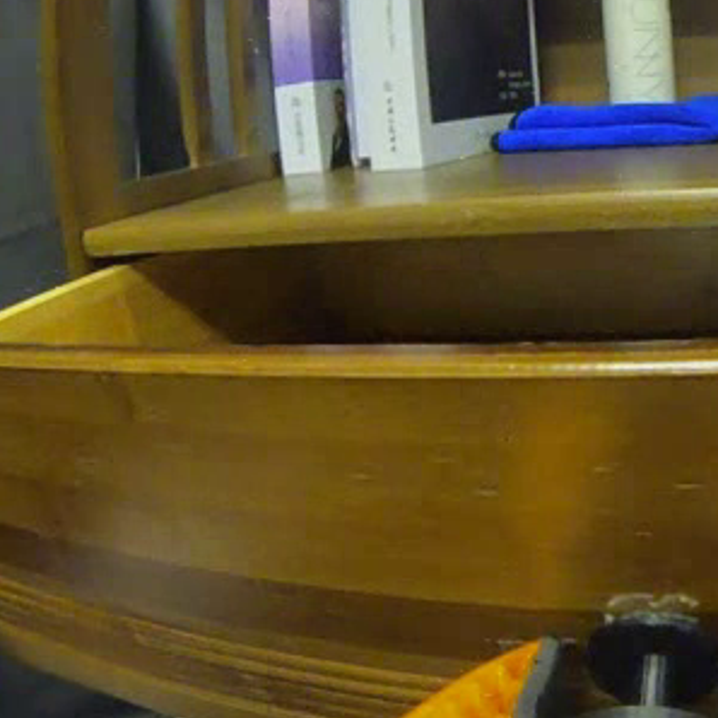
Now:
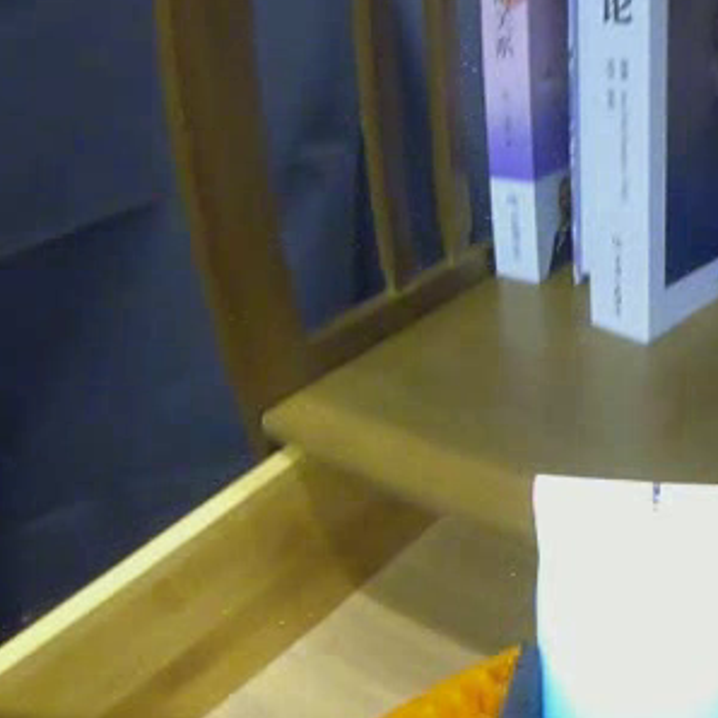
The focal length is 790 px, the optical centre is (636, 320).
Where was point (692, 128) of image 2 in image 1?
[443, 7]
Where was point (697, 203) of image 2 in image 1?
[451, 68]
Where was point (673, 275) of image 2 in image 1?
[438, 117]
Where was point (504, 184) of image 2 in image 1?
[288, 89]
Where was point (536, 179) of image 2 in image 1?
[314, 83]
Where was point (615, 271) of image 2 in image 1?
[388, 110]
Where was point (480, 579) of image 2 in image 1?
hidden
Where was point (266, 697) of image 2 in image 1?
hidden
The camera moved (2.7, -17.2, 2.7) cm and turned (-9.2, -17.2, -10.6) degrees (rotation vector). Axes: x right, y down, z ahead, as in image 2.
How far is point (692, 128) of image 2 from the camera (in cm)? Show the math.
In image 1: (443, 7)
Lens distortion: too large to triangulate
Depth ~ 34.6 cm
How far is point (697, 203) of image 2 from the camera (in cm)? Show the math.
In image 1: (451, 68)
Lens distortion: too large to triangulate
Depth ~ 36.6 cm
